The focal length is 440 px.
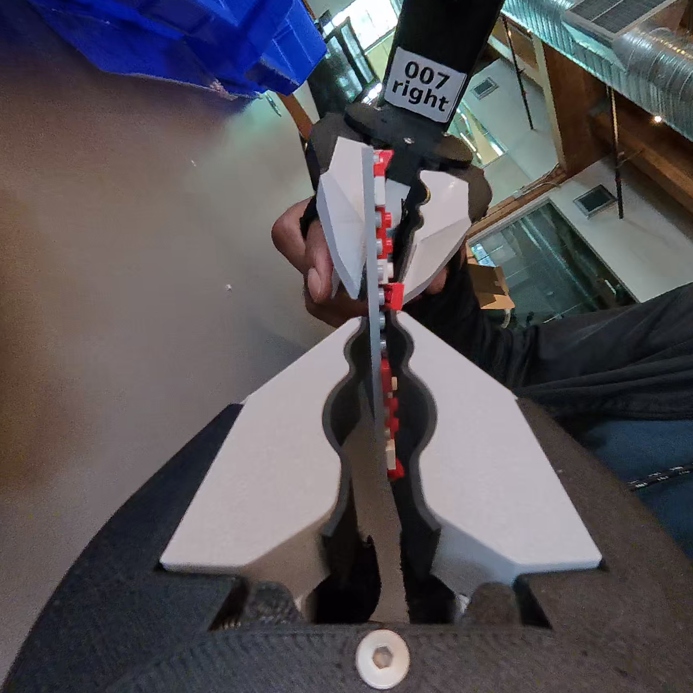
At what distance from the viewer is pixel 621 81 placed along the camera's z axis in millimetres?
3023

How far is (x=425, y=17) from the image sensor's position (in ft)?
0.702

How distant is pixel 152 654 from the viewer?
55 millimetres

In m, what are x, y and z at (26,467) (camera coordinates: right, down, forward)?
(-0.082, 0.032, 0.120)

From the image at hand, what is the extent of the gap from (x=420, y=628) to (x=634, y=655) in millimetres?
27

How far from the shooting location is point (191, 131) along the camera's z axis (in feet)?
1.096

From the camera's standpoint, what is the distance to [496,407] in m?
0.091

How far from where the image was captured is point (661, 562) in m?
0.059

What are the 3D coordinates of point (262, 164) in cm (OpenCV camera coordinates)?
(-7.8, -17.7, 45.0)

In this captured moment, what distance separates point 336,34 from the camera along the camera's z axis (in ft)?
7.692

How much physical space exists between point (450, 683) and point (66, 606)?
0.051 meters

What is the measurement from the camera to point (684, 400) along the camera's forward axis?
28.6 centimetres

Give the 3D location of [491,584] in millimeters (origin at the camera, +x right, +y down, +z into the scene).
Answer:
(21, 33, 58)

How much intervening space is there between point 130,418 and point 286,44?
23.00 inches

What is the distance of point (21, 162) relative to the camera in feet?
0.576
